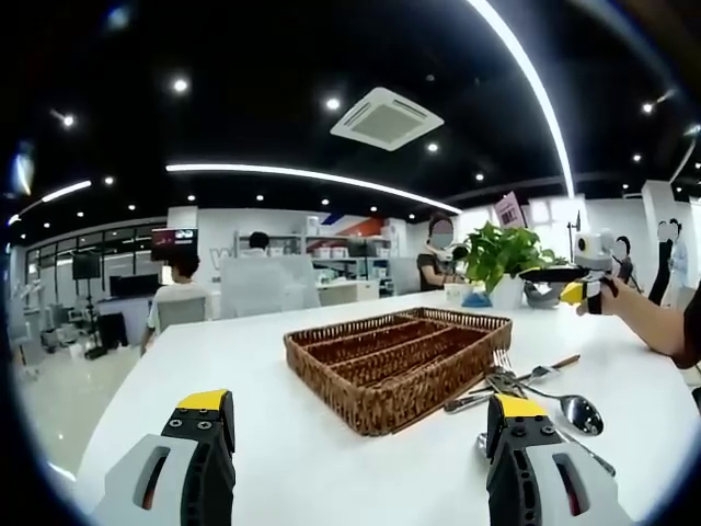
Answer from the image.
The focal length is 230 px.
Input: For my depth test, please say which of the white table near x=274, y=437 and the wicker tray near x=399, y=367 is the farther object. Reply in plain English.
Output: Of the white table near x=274, y=437 and the wicker tray near x=399, y=367, the more distant from the viewpoint is the wicker tray.
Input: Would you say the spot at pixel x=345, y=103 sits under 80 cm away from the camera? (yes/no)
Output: no
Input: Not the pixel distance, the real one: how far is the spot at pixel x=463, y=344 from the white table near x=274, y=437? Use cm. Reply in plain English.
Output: The Euclidean distance from the spot at pixel x=463, y=344 to the white table near x=274, y=437 measures 31.9 cm.
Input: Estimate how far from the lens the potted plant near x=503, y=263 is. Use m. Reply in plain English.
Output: Along the camera's viewing axis, the potted plant near x=503, y=263 is 0.670 m out.
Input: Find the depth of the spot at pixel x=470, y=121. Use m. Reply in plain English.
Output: The spot at pixel x=470, y=121 lies at roughly 2.016 m from the camera.
